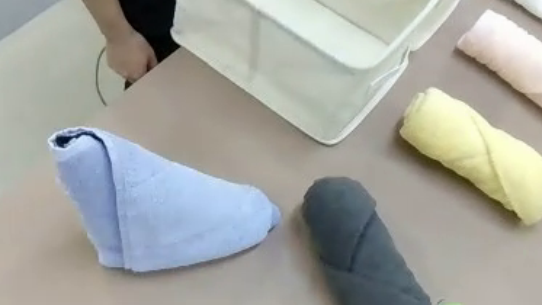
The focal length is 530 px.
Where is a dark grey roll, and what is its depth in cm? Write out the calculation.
Location: (366, 269)
Edge pixels: (328, 289), (399, 254)
Span in the image = sqrt((399 - 328)**2 + (289 - 254)**2) = 79 px
Real span ~ 8.1 cm
Depth = focal length * real span / span in the image = 530 * 8.1 / 79 = 54.3 cm
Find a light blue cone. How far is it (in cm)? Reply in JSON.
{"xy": [157, 206], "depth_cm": 45.2}
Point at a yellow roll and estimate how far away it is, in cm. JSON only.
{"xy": [487, 153], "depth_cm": 58.4}
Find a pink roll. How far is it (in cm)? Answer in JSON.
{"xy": [523, 66], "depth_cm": 68.2}
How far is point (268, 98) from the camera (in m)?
0.65
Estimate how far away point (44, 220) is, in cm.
55.8
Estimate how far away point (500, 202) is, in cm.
63.0
